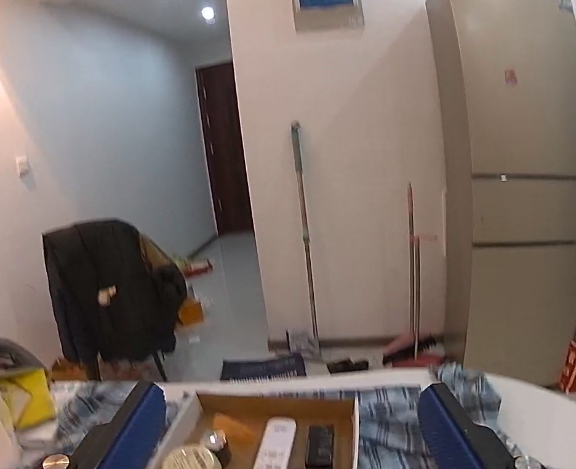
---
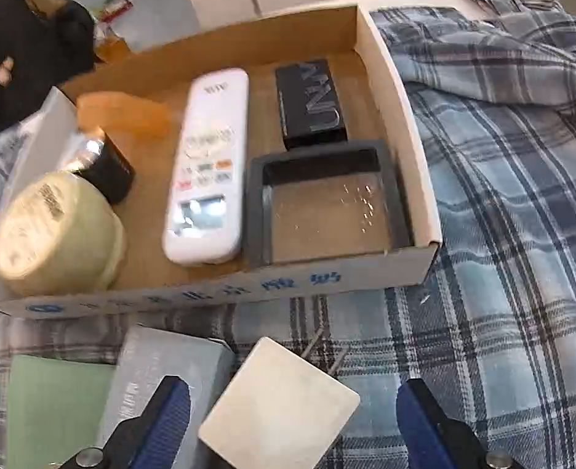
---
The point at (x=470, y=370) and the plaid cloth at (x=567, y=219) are 0.10 m apart.
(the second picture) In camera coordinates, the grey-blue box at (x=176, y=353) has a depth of 0.15 m.
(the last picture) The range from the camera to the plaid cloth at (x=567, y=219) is 0.16 m.
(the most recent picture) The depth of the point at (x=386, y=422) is 0.13 m.
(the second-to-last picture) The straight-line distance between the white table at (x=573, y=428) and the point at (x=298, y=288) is 1.60 m.
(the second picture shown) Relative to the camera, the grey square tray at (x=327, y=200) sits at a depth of 0.18 m.
